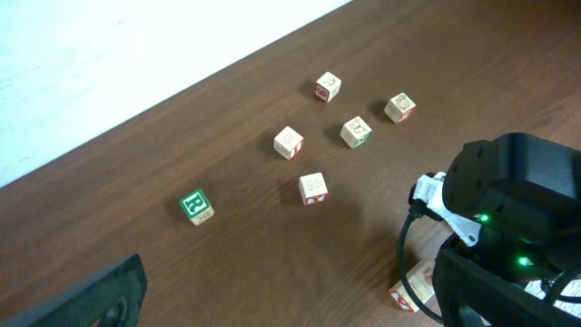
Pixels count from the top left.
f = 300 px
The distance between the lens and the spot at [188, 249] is 0.376 m.
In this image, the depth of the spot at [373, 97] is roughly 0.499 m.
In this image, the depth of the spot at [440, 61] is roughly 0.546 m.
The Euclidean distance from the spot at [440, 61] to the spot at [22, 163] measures 0.691 m.
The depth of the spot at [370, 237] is 0.392 m.
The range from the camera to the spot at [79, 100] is 0.387 m.
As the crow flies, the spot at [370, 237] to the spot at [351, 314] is 0.098 m.
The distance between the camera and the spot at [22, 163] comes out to 0.399 m.
